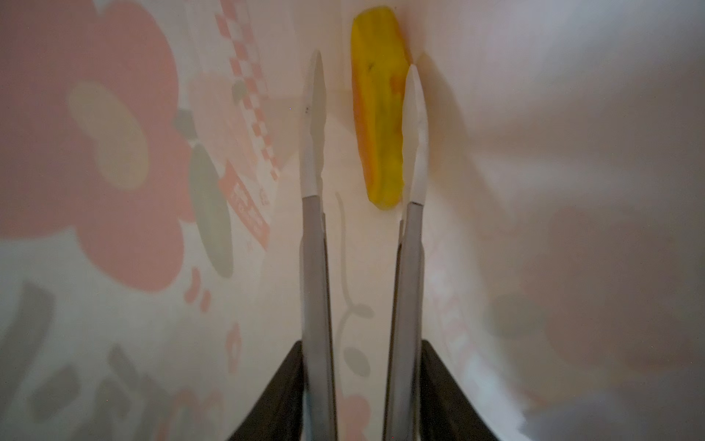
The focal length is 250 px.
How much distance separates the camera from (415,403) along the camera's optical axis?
6.4 centimetres

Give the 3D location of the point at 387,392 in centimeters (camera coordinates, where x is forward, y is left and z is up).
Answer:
(7.8, -1.0, -5.2)

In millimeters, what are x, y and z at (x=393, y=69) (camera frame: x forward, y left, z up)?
(158, -23, 87)

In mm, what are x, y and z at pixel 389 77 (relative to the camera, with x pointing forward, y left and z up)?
(157, -21, 82)

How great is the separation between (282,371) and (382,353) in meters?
0.238

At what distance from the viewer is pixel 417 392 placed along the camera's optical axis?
7.1cm

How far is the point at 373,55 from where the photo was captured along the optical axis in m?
0.162

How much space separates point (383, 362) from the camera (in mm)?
282

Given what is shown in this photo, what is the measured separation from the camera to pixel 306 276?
90mm

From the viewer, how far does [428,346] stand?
0.264 feet

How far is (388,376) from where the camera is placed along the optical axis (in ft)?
0.264

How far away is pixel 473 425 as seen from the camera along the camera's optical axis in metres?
0.055

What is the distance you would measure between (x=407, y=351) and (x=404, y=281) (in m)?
0.020

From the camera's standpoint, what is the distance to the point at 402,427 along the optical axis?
0.229ft
